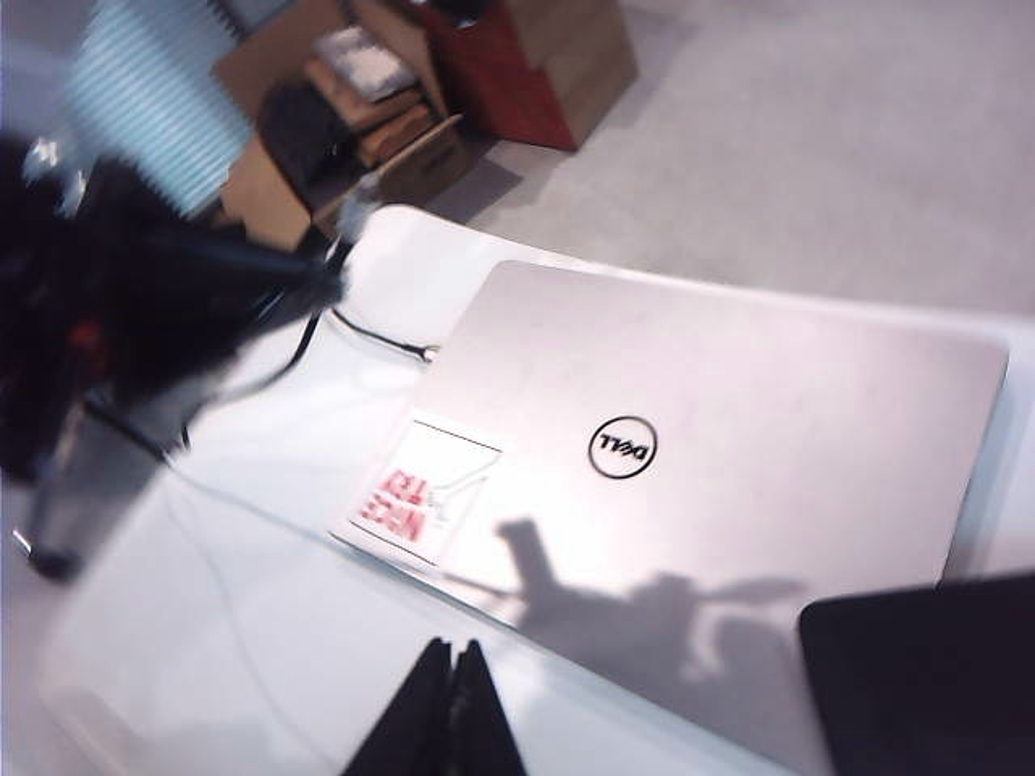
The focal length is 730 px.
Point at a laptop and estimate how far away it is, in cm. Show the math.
Location: (634, 468)
Edge pixels: (455, 332), (937, 580)
Size in the image = sqrt((937 - 455)**2 + (580 - 332)**2) = 542 px
Actual size ~ 32.1 cm
Depth = focal length * actual size / size in the image = 730 * 32.1 / 542 = 43.2 cm
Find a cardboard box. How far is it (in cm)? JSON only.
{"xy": [275, 55], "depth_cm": 202.9}
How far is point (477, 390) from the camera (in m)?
0.476
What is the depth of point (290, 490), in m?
0.518
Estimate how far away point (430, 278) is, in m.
0.589
